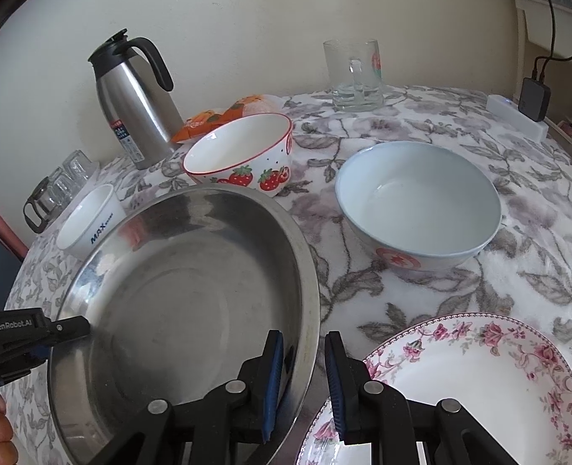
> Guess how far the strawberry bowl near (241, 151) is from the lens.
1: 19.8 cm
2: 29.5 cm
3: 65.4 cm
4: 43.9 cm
2: 29.5 cm
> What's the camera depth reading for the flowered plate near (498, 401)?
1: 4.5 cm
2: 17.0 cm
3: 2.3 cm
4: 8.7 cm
4: 8.7 cm
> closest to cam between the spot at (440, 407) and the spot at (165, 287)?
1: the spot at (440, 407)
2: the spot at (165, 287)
1: the spot at (440, 407)
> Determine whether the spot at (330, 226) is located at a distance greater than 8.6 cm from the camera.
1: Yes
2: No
1: Yes
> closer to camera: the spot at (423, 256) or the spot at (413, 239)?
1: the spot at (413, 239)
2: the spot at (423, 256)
2: the spot at (423, 256)
